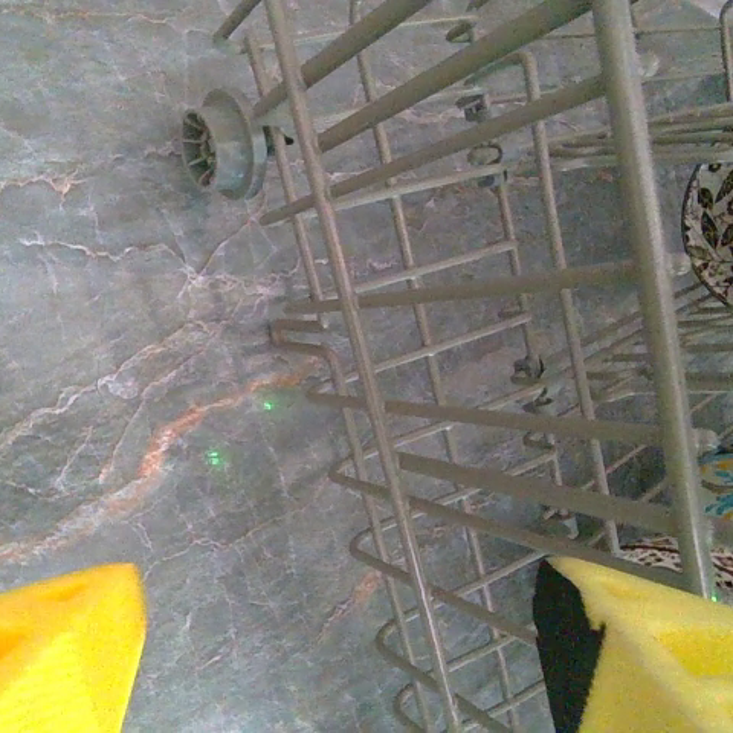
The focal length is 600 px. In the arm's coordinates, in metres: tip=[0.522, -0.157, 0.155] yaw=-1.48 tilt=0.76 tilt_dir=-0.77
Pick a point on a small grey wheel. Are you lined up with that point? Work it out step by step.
Small grey wheel: at (223, 141)
Going straight down, the gripper lands at: (110, 477)
Error right in the picture ~ 0.026 m
Error up in the picture ~ 0.108 m
Picture right, in the arm's axes = (cos(yaw), sin(yaw)) = (cos(-1.48), sin(-1.48)) = (0.091, -0.996)
Picture up, in the arm's axes = (-sin(yaw), cos(yaw)) = (0.996, 0.091)
Move = error right * picture right + error up * picture up = 0.026 * (0.091, -0.996) + 0.108 * (0.996, 0.091) = (0.110, -0.016) m
Goal = tip + move = (0.522, -0.157) + (0.110, -0.016) = (0.632, -0.173) m
Distance to move = sqrt(0.110**2 + (-0.016)**2) = 0.111 m
Lined up (within 0.02 m)? 0.111 >= 0.02, so no
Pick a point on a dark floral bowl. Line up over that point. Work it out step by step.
Dark floral bowl: at (713, 216)
Going straight down, the gripper lands at: (110, 477)
Error right in the picture ~ 0.306 m
Error up in the picture ~ 0.117 m
Picture right, in the arm's axes = (cos(yaw), sin(yaw)) = (cos(-1.48), sin(-1.48)) = (0.091, -0.996)
Picture up, in the arm's axes = (-sin(yaw), cos(yaw)) = (0.996, 0.091)
Move = error right * picture right + error up * picture up = 0.306 * (0.091, -0.996) + 0.117 * (0.996, 0.091) = (0.144, -0.294) m
Goal = tip + move = (0.522, -0.157) + (0.144, -0.294) = (0.666, -0.451) m
Distance to move = sqrt(0.144**2 + (-0.294)**2) = 0.327 m
Already lined up (within 0.02 m)? 0.327 >= 0.02, so no
